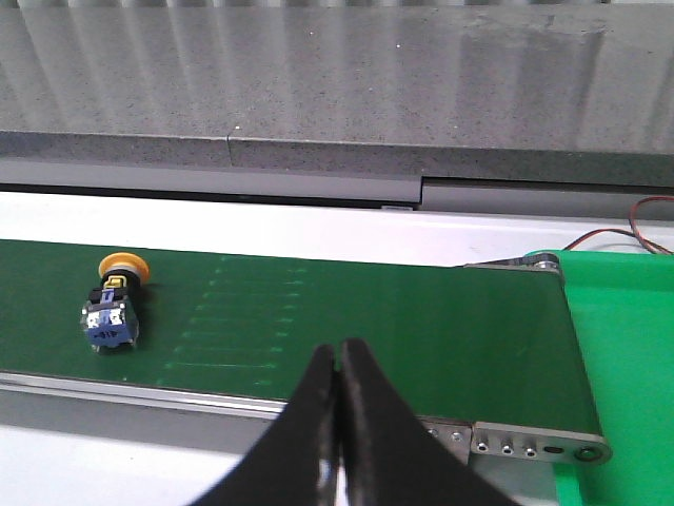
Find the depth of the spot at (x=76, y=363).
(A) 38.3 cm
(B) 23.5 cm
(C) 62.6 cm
A

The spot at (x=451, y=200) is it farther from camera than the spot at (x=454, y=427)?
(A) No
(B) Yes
B

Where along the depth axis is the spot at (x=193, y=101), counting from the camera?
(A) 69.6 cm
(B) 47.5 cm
A

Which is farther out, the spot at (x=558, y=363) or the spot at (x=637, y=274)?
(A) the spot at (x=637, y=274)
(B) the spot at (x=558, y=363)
A

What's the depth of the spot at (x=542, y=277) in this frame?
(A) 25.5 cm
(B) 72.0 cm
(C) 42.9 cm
C

